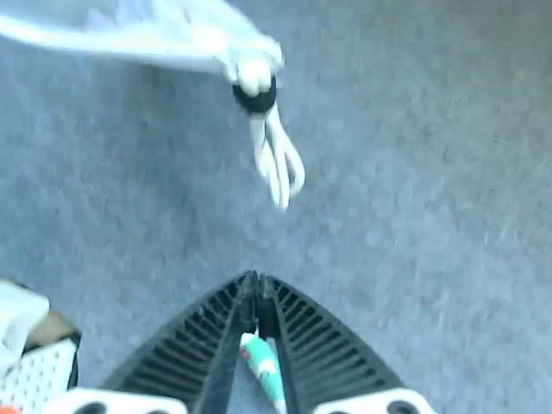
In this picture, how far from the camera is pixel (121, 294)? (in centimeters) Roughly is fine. 30 cm.
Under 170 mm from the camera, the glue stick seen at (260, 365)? No.
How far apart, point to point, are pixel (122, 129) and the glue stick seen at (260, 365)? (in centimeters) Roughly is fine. 21 cm.
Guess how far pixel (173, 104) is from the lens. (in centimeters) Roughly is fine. 32 cm.
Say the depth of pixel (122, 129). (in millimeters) 318 mm.
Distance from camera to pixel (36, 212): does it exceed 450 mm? No.
